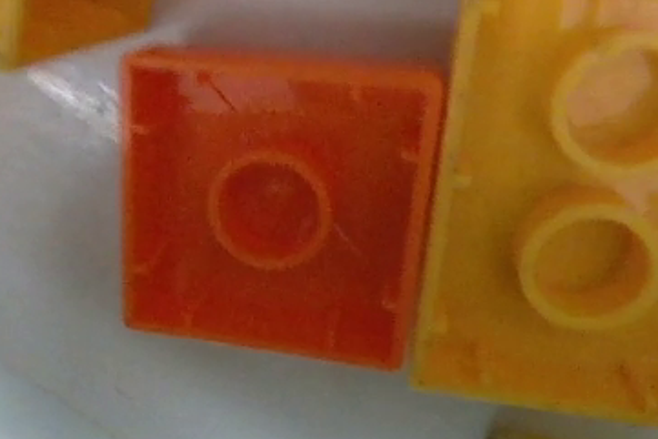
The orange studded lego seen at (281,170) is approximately 1.2 in in width.
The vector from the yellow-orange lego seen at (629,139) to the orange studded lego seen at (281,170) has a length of 1.3 in.
